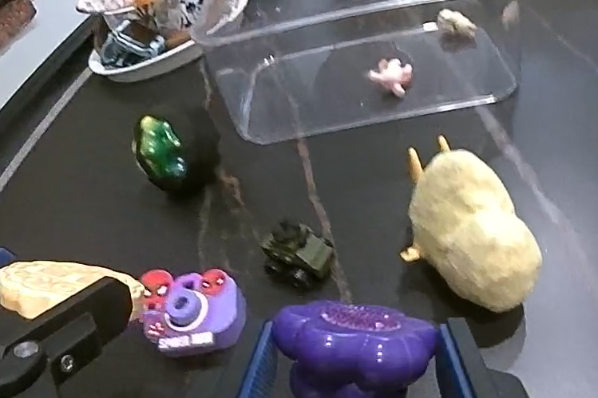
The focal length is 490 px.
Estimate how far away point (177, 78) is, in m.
0.48
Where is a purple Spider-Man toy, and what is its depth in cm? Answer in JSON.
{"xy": [191, 310], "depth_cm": 23.5}
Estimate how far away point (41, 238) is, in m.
0.34
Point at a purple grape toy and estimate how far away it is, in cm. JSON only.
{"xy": [354, 350], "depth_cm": 10.2}
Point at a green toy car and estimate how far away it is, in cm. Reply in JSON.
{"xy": [299, 250], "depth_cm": 25.5}
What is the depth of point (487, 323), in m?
0.23
